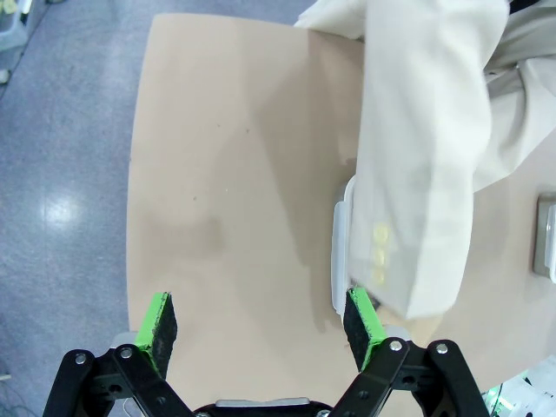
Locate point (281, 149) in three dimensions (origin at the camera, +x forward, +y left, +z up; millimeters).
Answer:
(358, -5, 73)

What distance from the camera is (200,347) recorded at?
0.35 metres

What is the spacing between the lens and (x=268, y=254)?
0.36 m

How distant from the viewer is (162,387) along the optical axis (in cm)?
7.5

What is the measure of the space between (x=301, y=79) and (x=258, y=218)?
17.5cm

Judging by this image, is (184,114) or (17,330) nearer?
(184,114)

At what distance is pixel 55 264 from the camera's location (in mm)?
1048

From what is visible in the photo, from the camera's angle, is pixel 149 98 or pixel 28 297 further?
pixel 28 297

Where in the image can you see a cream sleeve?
(421,165)

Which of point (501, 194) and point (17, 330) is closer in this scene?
point (501, 194)

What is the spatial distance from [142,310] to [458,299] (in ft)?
1.52

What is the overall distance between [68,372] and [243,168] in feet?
0.97

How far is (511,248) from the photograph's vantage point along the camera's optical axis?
46.3 centimetres

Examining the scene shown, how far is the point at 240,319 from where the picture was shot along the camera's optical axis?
1.190ft

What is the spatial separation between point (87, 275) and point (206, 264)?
39.99 inches

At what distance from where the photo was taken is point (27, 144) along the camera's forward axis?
3.247 ft

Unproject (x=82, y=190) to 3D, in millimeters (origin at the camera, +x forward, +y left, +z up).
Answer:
(1060, 759, 86)

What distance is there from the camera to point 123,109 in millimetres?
1075
